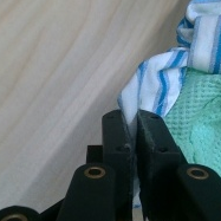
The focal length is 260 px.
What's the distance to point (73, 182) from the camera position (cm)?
6.7 centimeters
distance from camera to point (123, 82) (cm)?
15.0 centimeters
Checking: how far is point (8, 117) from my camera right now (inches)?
5.5 inches
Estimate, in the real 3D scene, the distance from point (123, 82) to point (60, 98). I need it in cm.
3.7 centimeters
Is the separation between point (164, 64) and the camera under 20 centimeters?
Yes
